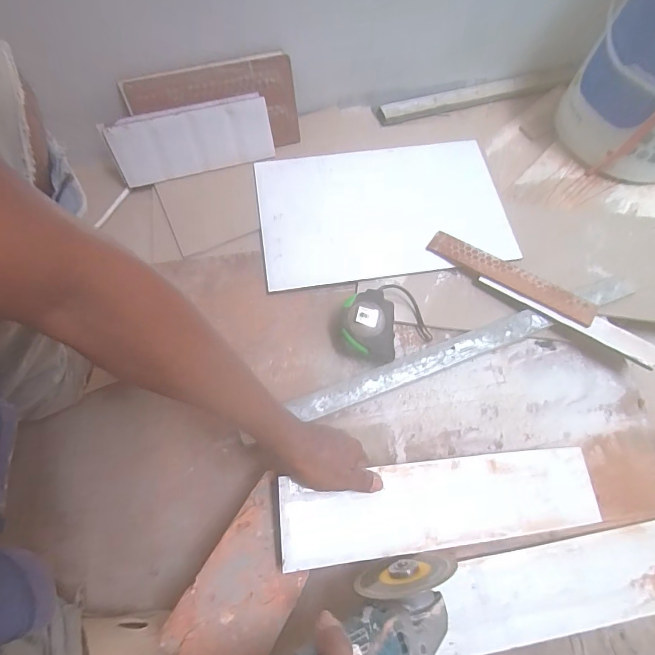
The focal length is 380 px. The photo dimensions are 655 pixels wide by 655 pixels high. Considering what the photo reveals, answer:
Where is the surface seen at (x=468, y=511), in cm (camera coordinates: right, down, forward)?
(16.3, 21.2, 44.1)

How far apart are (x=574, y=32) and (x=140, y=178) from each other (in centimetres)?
79.8

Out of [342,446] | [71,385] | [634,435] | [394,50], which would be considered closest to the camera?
[342,446]

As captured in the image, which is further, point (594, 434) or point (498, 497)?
point (594, 434)

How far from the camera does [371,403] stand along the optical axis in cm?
52.7

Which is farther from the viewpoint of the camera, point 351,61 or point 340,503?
point 351,61

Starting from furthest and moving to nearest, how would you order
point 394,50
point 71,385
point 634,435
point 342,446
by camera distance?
point 394,50, point 634,435, point 71,385, point 342,446

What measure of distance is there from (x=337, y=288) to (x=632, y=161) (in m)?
0.562

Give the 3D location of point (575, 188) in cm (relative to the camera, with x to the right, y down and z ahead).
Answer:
(44.7, -25.1, 69.0)

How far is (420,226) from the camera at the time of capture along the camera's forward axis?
2.001 ft

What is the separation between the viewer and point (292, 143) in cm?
68.0

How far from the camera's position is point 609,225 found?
65.3 cm

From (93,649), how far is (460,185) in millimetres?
728

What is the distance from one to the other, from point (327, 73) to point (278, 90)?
0.106m

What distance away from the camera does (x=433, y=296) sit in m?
0.585

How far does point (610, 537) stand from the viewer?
0.465 metres

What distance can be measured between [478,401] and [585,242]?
13.40 inches

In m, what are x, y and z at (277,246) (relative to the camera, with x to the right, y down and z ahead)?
(-0.078, -0.127, 0.600)

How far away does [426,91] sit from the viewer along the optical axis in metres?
0.744

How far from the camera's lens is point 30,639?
34.5 cm

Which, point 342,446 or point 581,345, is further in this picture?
point 581,345

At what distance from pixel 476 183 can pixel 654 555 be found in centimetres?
53.9

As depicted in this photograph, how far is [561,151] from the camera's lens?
0.718 metres
